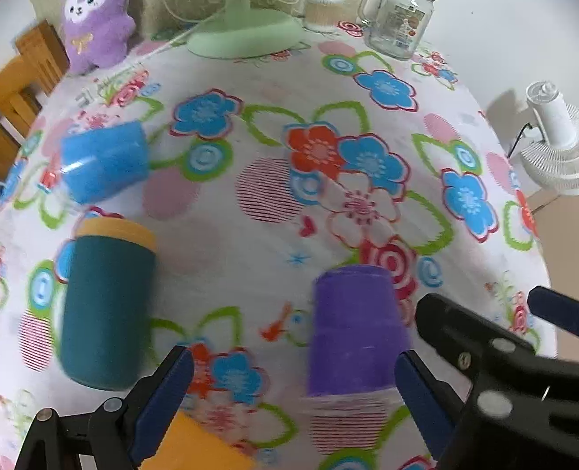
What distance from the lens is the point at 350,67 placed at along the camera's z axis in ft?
1.021

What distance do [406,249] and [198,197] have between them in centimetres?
17.9

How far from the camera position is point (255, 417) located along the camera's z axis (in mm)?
156

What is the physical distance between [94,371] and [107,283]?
0.057 m

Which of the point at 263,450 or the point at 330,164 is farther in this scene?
the point at 330,164

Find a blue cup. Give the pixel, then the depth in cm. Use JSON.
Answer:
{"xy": [102, 161], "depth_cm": 17.4}

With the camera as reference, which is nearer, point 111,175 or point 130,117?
point 111,175

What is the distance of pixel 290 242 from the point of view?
0.208 m

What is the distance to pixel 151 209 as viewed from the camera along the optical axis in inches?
8.35

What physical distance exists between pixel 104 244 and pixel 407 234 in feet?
0.754

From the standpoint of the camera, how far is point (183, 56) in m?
0.310

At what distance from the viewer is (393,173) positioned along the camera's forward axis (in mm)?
242

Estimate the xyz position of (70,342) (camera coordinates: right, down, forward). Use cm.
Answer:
(-14.1, 6.2, 12.1)

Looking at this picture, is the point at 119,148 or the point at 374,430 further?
the point at 119,148

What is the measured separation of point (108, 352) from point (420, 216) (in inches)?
10.45

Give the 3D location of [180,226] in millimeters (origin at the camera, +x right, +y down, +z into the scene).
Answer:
(-88, -9, 207)

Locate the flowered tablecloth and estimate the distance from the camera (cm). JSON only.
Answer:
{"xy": [271, 241], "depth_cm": 20.7}

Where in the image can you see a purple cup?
[354, 333]

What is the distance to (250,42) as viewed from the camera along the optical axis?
0.993 ft

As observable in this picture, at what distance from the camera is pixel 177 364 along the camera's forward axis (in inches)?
3.59
